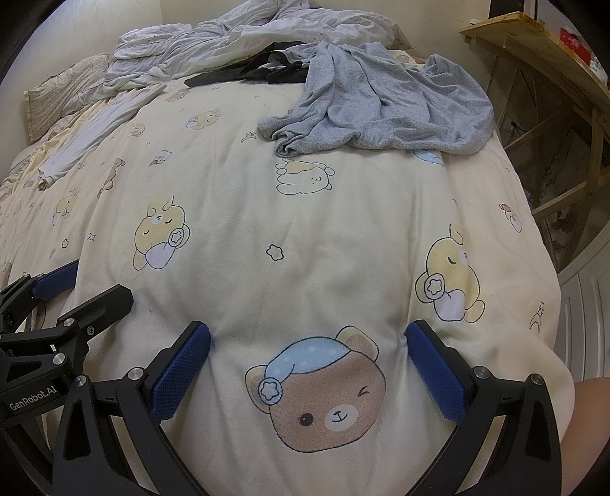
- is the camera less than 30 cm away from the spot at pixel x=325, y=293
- yes
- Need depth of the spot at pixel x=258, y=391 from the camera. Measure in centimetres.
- It's 8.6 cm away.
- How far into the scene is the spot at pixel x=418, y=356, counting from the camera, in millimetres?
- The depth is 88 mm.
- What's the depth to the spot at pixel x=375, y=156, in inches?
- Depth: 6.5 in.
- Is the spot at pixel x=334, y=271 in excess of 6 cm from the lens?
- yes
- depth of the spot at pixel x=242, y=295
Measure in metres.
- I'd say 0.112 m.
